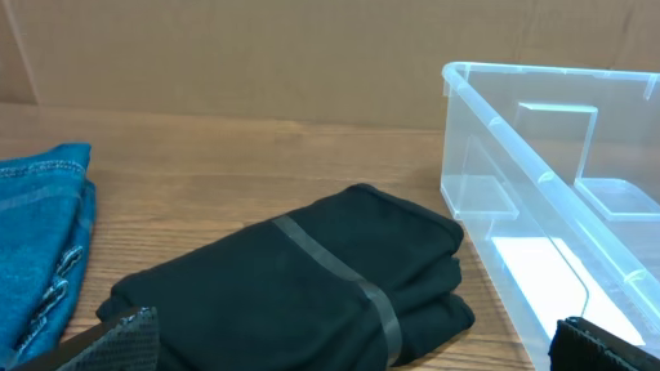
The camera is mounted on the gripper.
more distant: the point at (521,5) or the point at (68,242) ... the point at (521,5)
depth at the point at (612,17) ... 21in
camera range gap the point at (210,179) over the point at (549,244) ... 9in
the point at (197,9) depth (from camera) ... 22in
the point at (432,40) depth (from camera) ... 22in
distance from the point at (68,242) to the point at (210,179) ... 7in
